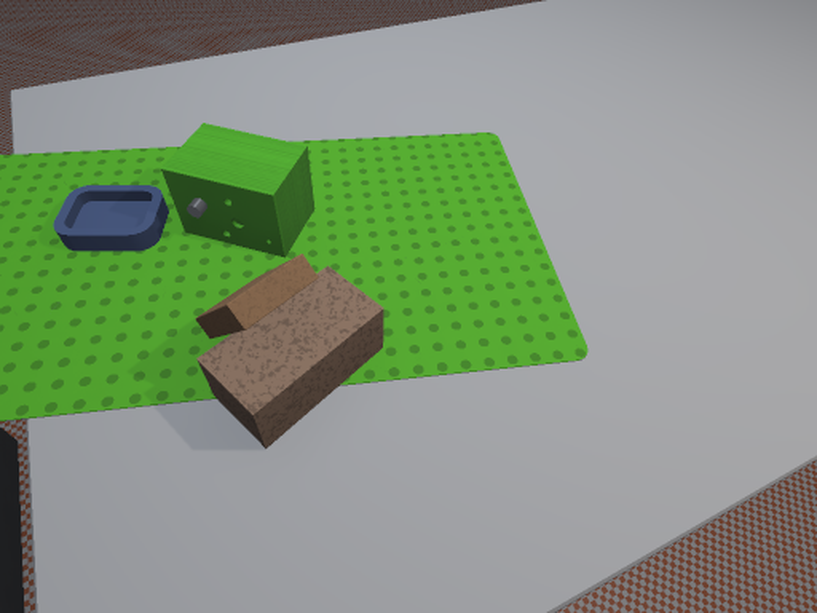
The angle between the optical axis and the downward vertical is 38 degrees.
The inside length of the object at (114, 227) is 0.07 m.
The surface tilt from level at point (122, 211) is 0 degrees.
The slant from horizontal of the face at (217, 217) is 90 degrees.
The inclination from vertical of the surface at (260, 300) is 49 degrees.
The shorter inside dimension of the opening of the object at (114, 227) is 0.05 m.
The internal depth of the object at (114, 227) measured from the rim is 0.01 m.
